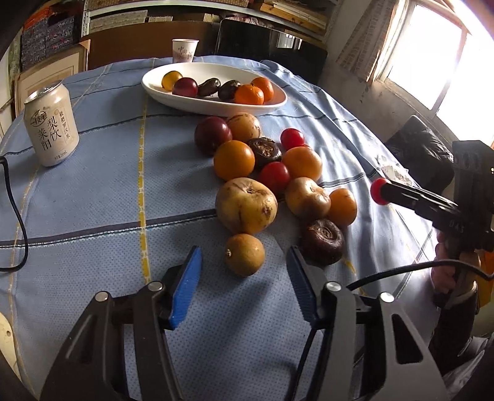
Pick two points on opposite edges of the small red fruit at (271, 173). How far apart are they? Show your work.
Actual span: about 2.7 cm
Opposite edges: (263, 166), (287, 185)
Apparent span = sqrt((287 - 263)^2 + (185 - 166)^2) = 31 px
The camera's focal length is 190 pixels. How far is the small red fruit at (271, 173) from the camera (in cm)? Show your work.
Distance = focal length * actual span / apparent span = 190 * 2.7 / 31 = 16.5 cm
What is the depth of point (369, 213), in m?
0.204
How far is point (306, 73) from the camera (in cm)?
127.0
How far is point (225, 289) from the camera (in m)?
0.117
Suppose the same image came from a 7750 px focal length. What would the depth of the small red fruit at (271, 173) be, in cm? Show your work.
Distance = focal length * actual span / apparent span = 7750 * 2.7 / 31 = 675.0 cm
